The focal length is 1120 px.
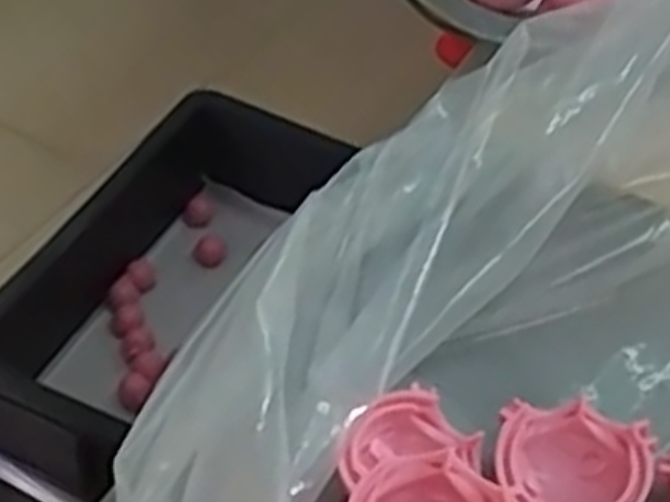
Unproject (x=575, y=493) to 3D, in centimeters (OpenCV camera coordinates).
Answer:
(4.8, 4.9, 22.2)

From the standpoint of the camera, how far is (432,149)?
0.266m

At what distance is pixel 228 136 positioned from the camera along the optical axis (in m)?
1.149

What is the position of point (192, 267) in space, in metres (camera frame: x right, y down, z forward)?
(-0.143, 0.017, 1.132)

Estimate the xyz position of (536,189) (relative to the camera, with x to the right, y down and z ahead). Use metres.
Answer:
(0.046, -0.014, 0.256)

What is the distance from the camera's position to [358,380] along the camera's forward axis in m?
0.213

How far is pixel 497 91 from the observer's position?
0.272m

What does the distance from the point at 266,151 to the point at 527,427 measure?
92.6 centimetres

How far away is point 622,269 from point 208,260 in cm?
90.2

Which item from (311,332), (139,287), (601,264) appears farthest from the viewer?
(139,287)

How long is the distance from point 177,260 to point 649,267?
2.992ft

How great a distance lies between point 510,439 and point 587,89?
0.316 feet

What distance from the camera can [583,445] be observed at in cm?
22.6

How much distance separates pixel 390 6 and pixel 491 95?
5.732 ft

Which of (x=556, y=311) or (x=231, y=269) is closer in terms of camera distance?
(x=556, y=311)

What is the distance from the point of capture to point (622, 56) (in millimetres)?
272

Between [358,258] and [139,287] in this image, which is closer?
[358,258]

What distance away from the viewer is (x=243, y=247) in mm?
1159

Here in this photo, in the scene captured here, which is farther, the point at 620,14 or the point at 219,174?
the point at 219,174

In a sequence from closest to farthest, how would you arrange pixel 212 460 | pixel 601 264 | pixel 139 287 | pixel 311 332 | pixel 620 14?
1. pixel 212 460
2. pixel 311 332
3. pixel 601 264
4. pixel 620 14
5. pixel 139 287

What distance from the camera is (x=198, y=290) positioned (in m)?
1.121

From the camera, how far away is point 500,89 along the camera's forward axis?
0.273 metres
